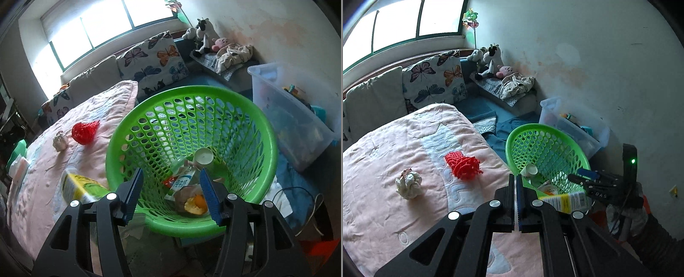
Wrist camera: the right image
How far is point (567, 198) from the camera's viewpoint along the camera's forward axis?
202mm

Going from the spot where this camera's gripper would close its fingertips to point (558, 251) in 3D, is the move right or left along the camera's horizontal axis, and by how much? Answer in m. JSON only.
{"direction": "right", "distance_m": 0.020}

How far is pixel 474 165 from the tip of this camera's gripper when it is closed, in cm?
12.5

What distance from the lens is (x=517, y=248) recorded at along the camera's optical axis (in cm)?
17.8

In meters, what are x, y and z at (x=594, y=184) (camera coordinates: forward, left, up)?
(0.203, -0.152, -0.074)

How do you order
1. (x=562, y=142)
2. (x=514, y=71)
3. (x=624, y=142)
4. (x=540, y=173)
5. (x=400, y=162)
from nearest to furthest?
(x=400, y=162) → (x=562, y=142) → (x=540, y=173) → (x=624, y=142) → (x=514, y=71)

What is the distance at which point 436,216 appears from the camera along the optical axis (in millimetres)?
186

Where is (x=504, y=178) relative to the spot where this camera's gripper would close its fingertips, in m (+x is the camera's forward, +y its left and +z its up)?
(0.144, 0.019, -0.036)

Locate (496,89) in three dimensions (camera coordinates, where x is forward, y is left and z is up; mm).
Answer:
(1024, 133, 468)

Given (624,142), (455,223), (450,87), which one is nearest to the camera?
(455,223)

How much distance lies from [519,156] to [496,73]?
2.986 ft

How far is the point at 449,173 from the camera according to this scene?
0.261 m

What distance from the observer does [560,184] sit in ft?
1.472

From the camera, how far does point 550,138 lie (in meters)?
0.455

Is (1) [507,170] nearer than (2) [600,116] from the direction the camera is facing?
Yes

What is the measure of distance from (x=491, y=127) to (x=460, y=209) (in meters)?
0.662

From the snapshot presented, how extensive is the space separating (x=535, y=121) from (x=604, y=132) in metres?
0.530

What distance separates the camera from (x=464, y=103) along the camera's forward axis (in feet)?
3.467

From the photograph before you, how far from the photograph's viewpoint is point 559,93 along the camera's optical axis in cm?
90.7

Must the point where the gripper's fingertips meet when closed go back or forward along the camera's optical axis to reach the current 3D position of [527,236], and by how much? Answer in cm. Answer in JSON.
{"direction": "forward", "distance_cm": 6.7}

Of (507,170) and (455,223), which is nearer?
(455,223)

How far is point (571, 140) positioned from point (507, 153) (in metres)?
0.246

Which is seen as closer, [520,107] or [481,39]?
[520,107]

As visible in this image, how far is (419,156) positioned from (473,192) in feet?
0.557

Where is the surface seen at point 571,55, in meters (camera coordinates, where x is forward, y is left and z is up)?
(0.685, -0.406, 0.625)

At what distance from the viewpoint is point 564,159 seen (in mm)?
452

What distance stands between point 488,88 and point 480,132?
51.9cm
